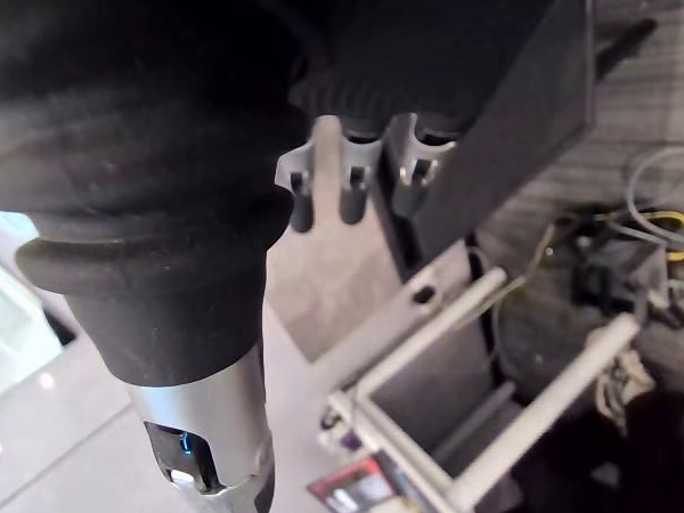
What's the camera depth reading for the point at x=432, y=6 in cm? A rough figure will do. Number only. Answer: 7
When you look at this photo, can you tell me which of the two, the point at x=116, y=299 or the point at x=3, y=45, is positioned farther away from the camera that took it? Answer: point at x=116, y=299
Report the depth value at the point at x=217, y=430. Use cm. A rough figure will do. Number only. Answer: 9
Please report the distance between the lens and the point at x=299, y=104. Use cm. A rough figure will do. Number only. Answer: 8
